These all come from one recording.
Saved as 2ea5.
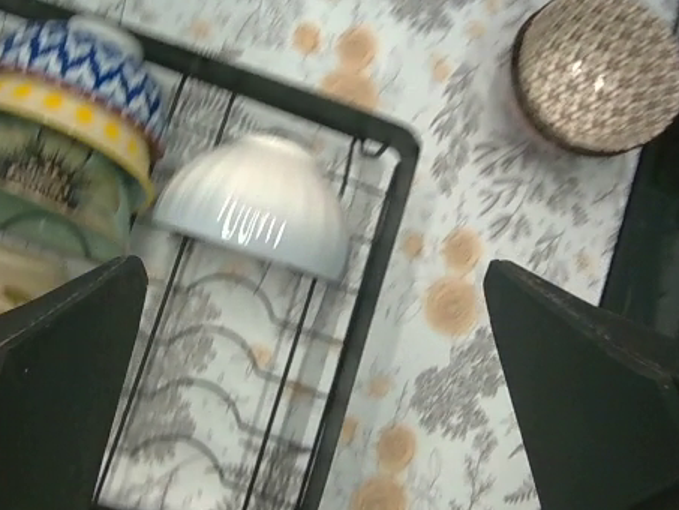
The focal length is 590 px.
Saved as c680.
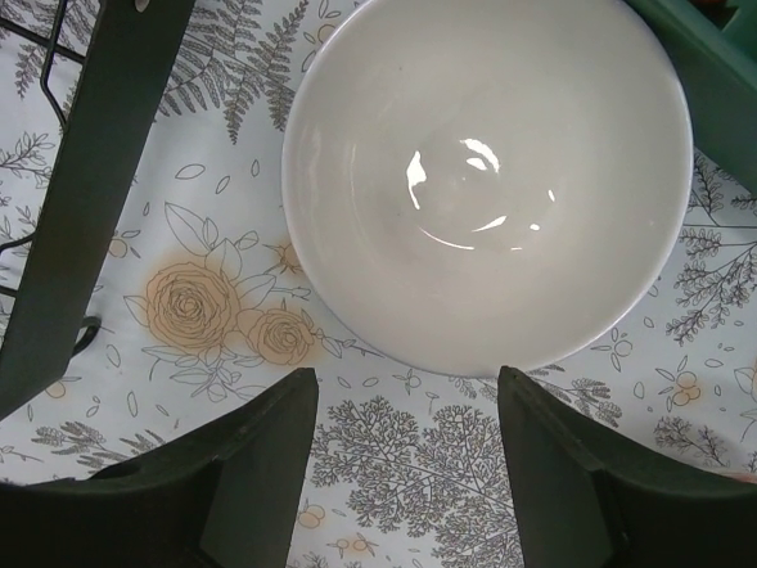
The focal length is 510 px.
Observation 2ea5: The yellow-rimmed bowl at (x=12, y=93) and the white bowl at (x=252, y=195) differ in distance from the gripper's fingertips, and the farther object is the yellow-rimmed bowl.
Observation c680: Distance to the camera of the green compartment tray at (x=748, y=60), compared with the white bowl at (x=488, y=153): closer.
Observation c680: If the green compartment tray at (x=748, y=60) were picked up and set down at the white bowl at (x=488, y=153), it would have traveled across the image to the left.
